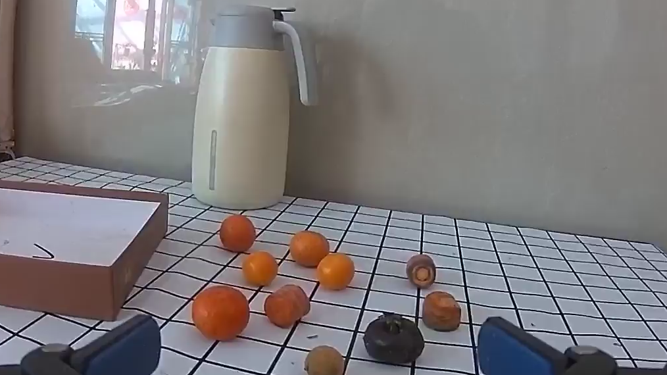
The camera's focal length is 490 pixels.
[request] Which way should a wrist camera swing, right or left, to re-center its view from the cream thermos jug to the dark mangosteen?
[reply] right
[request] Does a tool sliding straight from the dark mangosteen to the cream thermos jug move toward the image's right edge?
[reply] no
[request] If depth is the z coordinate along the optical axis, pointing away from the lens, is the depth of the cream thermos jug higher than that of the dark mangosteen?
[reply] yes
